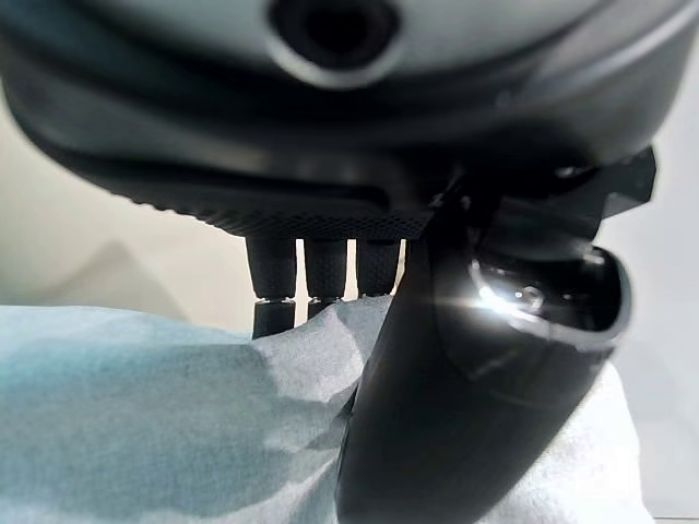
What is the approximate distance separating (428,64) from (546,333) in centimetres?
4.9

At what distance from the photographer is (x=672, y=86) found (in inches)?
2.36

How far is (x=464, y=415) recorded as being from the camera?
7.0 centimetres

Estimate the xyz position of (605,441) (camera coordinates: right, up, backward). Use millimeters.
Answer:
(86, -60, -118)

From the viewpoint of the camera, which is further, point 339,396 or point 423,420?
point 339,396

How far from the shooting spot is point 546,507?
0.11 metres

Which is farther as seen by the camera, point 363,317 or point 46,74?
point 363,317

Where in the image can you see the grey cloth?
[165,415]

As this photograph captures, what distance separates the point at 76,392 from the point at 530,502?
15.1 cm

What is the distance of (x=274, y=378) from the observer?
0.374 feet

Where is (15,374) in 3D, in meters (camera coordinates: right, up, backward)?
(-0.114, -0.033, -0.106)

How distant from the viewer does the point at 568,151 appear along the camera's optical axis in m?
0.06

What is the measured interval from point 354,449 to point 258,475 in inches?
1.25

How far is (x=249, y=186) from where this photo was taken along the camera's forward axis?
0.07m

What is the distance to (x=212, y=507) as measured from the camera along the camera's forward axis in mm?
96

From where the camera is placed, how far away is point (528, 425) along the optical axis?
69 millimetres

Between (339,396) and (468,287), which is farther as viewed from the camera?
(339,396)

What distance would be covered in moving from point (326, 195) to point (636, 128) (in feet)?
0.20
